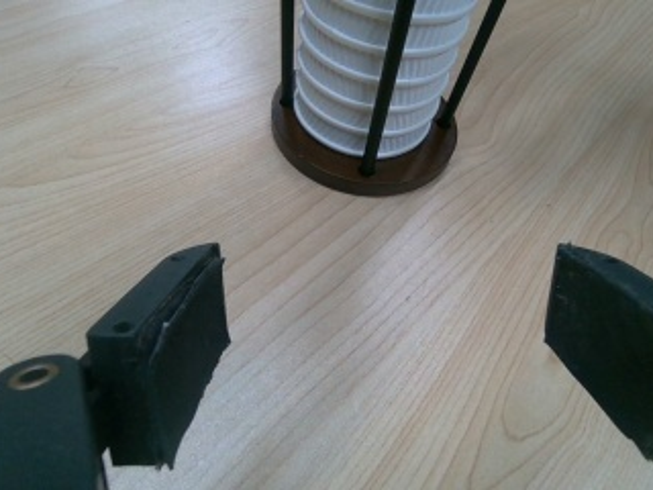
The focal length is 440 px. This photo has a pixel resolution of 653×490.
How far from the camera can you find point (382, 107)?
189 mm

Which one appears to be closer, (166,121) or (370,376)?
(370,376)

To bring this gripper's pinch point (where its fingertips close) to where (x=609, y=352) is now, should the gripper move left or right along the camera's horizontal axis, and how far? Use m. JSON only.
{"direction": "right", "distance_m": 0.038}

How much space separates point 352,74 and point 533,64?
0.206 metres

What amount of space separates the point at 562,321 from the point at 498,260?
0.132 m

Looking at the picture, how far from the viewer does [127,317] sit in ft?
0.226

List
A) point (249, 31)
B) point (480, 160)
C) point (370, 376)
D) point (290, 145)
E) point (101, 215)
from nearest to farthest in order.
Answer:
point (370, 376)
point (101, 215)
point (290, 145)
point (480, 160)
point (249, 31)

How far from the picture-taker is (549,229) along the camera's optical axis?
235 mm

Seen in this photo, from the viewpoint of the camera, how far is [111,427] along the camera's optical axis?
0.068m

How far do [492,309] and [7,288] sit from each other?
0.207 meters

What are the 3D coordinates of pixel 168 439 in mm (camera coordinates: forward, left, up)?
(72, 26, -32)

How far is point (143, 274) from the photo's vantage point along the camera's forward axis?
0.192 m

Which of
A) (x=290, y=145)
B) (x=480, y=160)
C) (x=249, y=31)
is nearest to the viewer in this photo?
(x=290, y=145)

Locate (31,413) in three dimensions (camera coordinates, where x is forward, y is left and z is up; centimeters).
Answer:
(5.7, 3.7, -2.1)

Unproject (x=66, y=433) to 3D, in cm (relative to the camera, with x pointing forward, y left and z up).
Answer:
(5.3, 3.1, -2.2)

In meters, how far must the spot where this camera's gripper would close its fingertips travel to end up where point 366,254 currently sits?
0.099

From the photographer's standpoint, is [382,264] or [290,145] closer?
[382,264]

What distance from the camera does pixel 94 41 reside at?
0.277 m

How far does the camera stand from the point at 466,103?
28.8 centimetres

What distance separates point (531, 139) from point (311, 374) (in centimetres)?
20.6

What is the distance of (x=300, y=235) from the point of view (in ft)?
0.700

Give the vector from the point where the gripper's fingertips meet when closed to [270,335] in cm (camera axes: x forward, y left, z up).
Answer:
(7.0, 3.6, -3.0)

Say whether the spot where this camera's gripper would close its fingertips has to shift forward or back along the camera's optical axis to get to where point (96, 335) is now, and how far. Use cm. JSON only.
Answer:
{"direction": "back", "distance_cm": 4.8}

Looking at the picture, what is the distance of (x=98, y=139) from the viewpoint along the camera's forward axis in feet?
0.761

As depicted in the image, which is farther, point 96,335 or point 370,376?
point 370,376

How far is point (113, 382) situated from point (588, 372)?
8.5 centimetres

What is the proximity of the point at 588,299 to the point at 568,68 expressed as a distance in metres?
0.315
